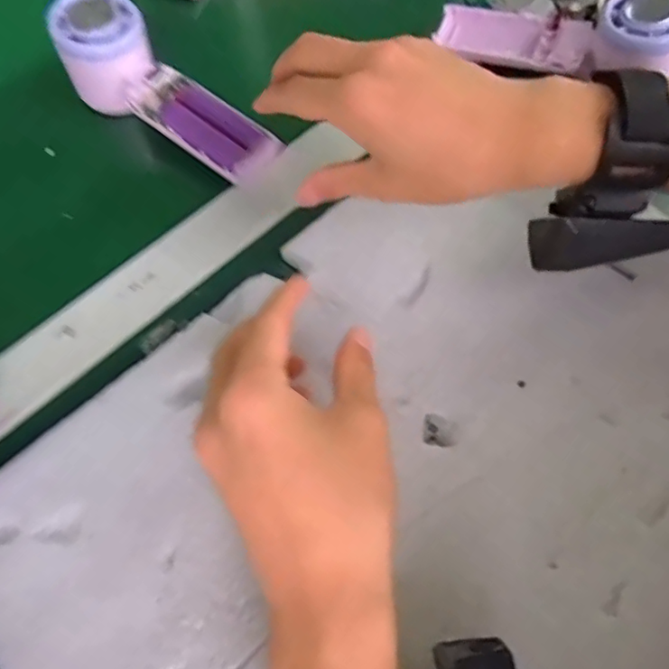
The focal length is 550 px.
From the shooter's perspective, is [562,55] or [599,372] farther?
[562,55]

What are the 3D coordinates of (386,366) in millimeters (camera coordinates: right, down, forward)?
(28, 17, 297)

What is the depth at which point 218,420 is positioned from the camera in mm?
207

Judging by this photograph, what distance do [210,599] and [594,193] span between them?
0.862 ft

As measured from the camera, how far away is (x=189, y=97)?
36.8cm

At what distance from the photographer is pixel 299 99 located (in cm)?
27.5

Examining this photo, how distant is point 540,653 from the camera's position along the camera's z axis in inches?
9.14

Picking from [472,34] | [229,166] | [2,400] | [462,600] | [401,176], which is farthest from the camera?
[472,34]

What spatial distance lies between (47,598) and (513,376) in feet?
0.808

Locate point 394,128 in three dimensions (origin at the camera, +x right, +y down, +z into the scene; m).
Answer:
(0.028, -0.094, 0.254)

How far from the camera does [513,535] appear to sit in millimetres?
257

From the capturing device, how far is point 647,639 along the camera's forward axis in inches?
9.14

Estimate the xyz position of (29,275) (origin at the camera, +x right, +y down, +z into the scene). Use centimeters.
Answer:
(-23.7, -4.6, 43.9)

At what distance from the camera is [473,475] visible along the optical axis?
0.891ft

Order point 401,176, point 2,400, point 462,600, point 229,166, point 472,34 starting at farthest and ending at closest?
point 472,34 → point 229,166 → point 2,400 → point 401,176 → point 462,600

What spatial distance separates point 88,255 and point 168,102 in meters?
0.160

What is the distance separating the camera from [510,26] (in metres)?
0.399

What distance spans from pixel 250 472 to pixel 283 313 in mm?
70

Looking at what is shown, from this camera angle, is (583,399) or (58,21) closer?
(583,399)

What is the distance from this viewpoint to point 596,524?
25.8 centimetres

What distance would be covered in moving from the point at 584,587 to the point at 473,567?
0.050 metres

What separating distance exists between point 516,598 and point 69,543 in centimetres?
20.6

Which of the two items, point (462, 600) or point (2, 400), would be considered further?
point (2, 400)
